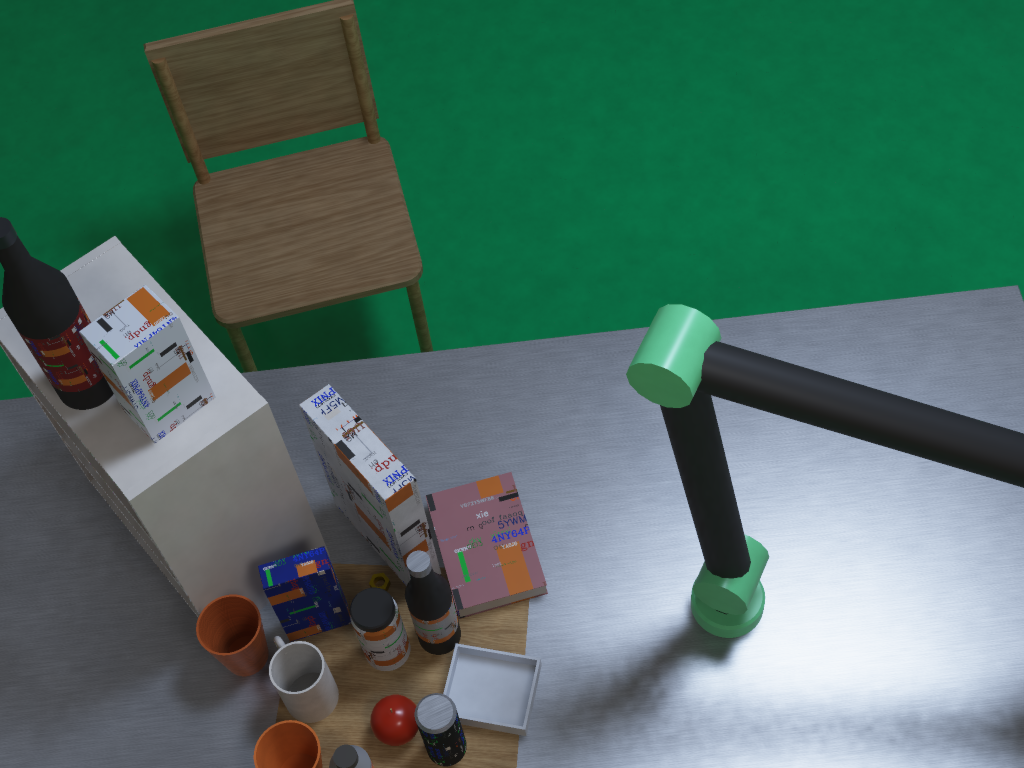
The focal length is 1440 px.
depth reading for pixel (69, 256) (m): 3.65
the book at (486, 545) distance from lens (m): 2.04
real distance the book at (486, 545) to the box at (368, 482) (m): 0.28
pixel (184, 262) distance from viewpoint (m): 3.61
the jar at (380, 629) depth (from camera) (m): 1.87
